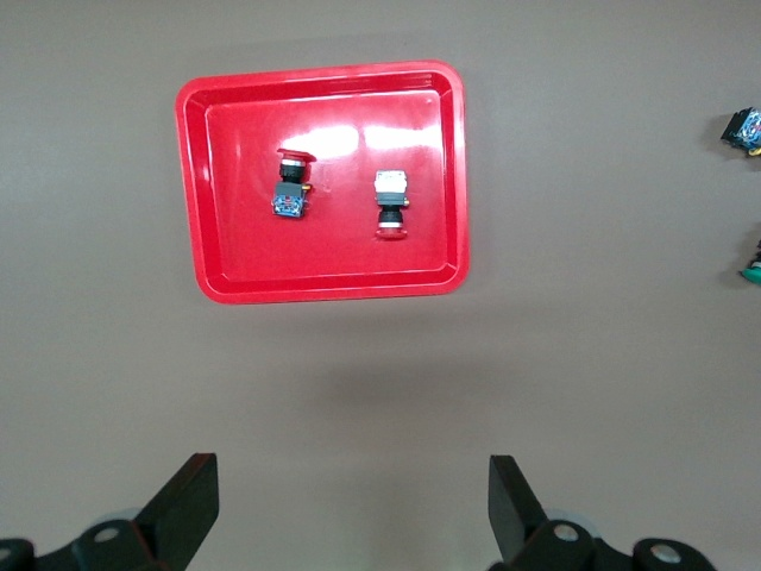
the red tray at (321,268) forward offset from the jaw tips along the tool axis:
16.6 in.
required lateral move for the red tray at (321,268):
Left.
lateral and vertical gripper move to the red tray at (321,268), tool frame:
2.7 in left, 2.1 in up.
